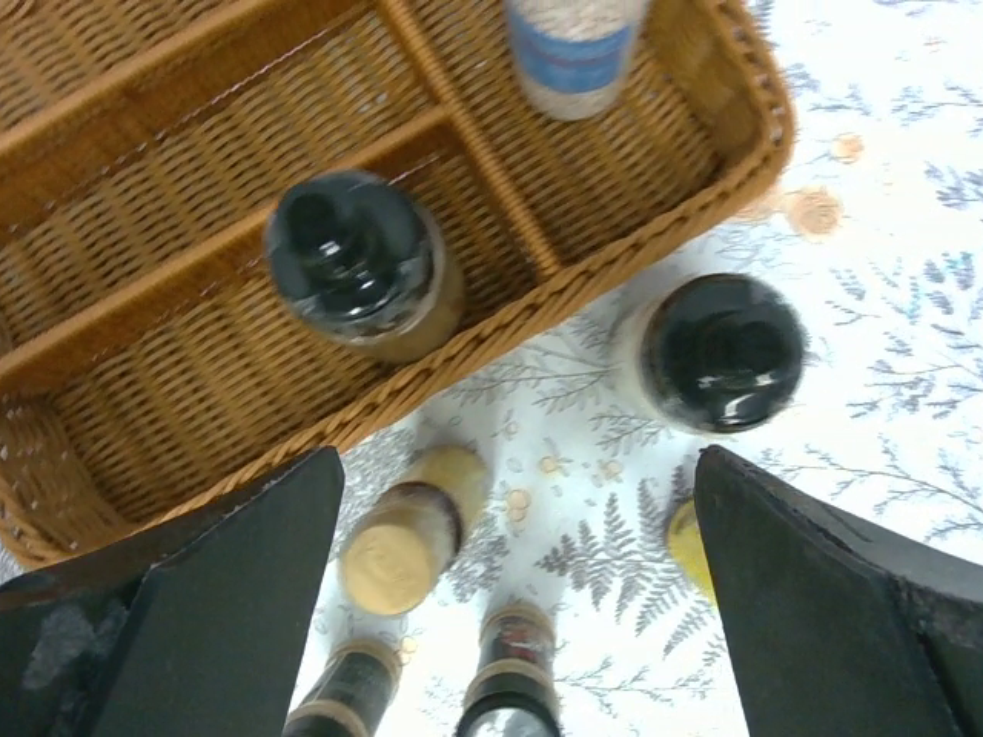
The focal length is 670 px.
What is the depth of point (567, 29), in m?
0.242
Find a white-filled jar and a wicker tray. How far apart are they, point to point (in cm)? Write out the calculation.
White-filled jar: at (572, 37), depth ≈ 24.6 cm
Wicker tray: at (92, 131), depth ≈ 30.9 cm
Offset across the image ≈ 22.0 cm
Depth offset = 30.9 − 24.6 = 6.3 cm
Total distance = √(offset across the image² + depth offset²) = √(22.0² + 6.3²) = 22.9 cm
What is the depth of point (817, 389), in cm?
34.4
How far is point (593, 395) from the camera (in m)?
0.347
